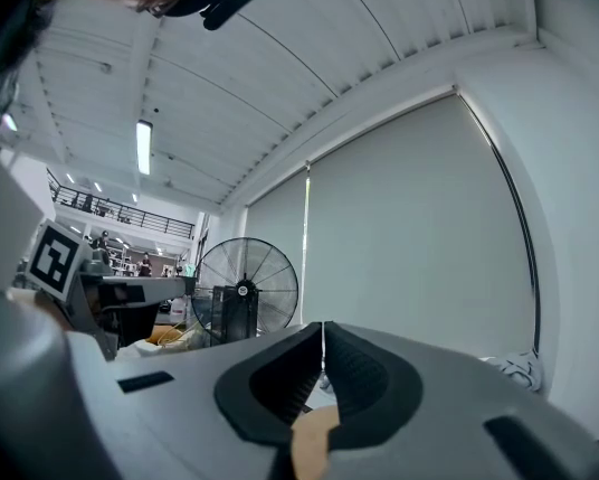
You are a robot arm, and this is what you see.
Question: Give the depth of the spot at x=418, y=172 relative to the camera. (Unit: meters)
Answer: around 1.01 metres

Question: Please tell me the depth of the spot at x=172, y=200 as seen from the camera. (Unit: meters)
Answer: around 3.36 metres

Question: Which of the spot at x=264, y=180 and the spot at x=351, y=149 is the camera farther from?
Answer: the spot at x=264, y=180

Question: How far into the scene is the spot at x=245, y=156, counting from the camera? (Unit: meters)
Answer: around 2.49 metres

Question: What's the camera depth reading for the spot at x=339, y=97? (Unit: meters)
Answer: around 1.43 metres

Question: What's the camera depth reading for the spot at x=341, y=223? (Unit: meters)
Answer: around 1.48 metres

